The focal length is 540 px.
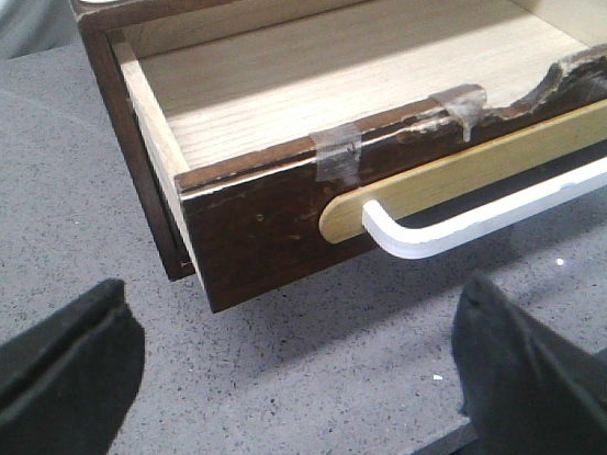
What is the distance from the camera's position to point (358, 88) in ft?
1.160

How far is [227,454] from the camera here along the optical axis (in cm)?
32.1

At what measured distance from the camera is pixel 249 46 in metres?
0.395

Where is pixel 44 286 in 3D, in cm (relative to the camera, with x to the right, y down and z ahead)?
(-19.6, 4.5, 41.3)

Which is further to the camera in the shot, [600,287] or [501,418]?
[600,287]

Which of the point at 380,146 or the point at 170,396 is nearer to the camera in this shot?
the point at 380,146

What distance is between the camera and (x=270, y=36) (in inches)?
15.86

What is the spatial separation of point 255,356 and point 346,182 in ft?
0.589

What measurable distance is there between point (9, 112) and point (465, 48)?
1.583ft

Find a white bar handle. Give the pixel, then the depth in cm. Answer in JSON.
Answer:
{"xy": [497, 206], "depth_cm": 23.0}

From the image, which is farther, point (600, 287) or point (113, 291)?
point (600, 287)

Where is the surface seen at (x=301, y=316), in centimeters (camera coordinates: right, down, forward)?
(-0.2, 6.2, 38.1)

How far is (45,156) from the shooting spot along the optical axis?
0.526m

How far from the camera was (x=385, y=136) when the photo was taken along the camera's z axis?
214 millimetres

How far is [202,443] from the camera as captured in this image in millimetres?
326

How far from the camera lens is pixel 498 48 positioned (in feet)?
1.229

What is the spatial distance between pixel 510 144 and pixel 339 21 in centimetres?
22.0

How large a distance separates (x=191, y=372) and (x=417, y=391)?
0.474ft
